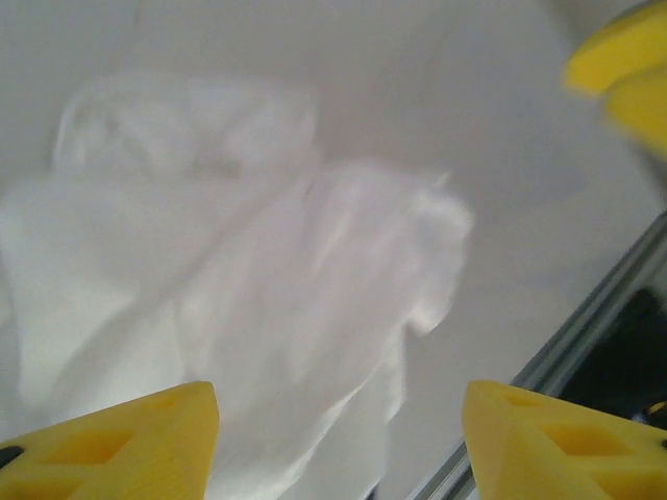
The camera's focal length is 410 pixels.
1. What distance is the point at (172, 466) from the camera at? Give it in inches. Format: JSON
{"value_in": 2.8}
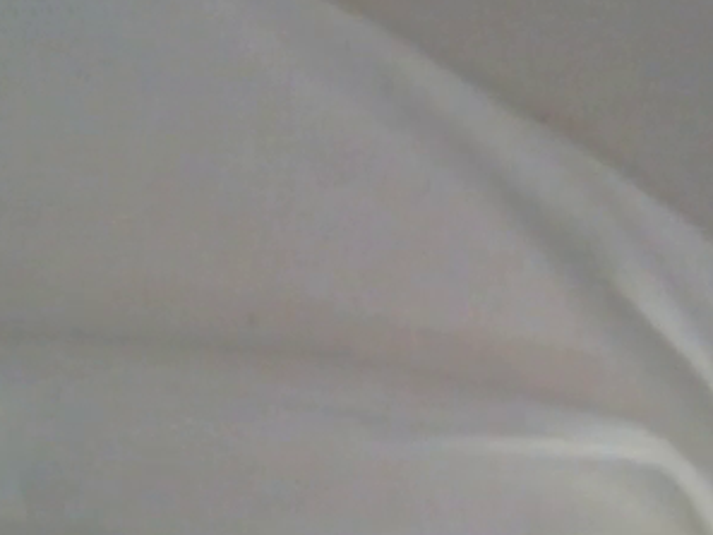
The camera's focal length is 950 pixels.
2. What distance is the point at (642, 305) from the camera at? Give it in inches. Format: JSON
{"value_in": 8.5}
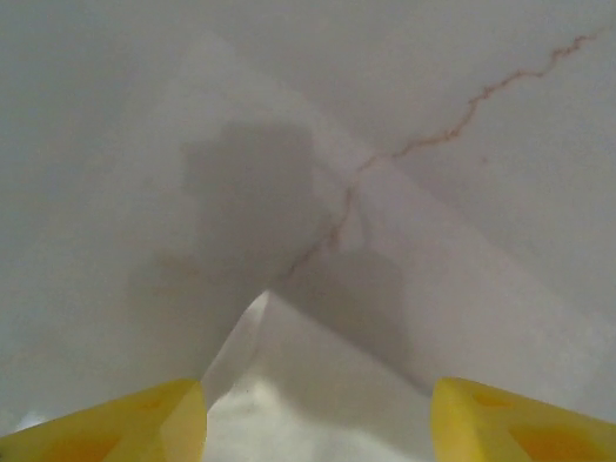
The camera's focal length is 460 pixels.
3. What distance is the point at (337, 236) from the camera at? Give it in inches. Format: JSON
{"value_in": 4.3}
